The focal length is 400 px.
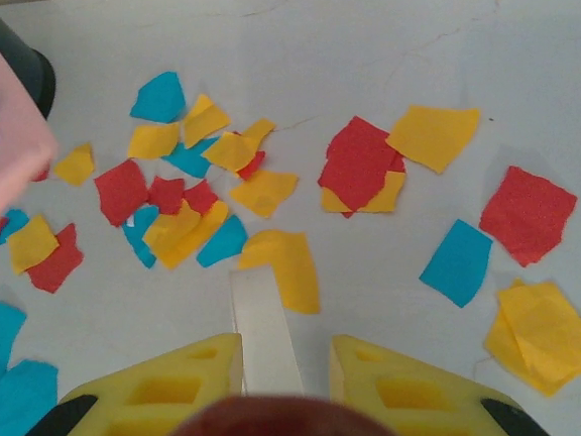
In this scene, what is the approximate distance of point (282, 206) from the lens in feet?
1.13

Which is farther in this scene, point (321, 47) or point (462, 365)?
point (321, 47)

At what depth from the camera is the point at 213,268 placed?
333 millimetres

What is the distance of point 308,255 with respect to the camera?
32.1 cm

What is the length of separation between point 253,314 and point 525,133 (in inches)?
11.11

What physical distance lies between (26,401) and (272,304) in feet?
0.91

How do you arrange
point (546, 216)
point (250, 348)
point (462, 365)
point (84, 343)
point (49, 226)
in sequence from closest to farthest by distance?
point (250, 348) → point (462, 365) → point (546, 216) → point (84, 343) → point (49, 226)

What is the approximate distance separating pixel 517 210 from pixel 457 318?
0.10 metres

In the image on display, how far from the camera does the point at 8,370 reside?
33.2 centimetres

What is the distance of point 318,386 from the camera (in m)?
0.28

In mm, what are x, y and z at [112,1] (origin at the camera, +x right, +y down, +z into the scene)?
(-241, -293, 520)

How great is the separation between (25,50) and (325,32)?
0.35 metres

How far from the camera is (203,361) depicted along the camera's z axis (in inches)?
3.01

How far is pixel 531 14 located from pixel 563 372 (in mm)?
317

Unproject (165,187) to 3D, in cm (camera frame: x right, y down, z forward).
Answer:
(-11.9, -3.0, 37.7)

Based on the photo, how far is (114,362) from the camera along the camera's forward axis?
31.7cm

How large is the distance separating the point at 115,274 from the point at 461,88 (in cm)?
35.1

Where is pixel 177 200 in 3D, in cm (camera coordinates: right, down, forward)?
(-10.6, -1.7, 36.8)

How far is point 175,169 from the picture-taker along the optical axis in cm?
38.4

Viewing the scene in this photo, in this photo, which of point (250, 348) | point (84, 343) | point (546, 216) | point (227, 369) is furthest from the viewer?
point (84, 343)

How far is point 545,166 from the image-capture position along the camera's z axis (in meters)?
0.31

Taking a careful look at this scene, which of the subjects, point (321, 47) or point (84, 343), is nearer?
point (84, 343)

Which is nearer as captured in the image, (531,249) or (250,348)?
(250,348)
